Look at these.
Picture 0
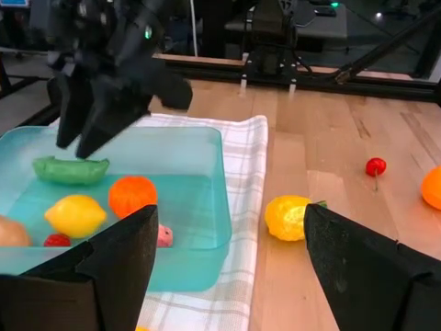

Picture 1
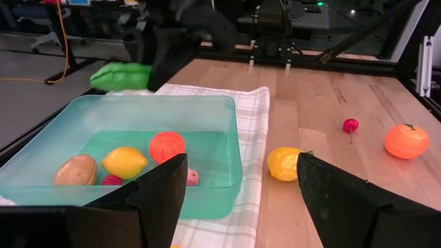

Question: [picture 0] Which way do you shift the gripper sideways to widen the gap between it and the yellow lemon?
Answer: Right

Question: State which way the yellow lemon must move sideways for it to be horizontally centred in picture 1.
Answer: Right

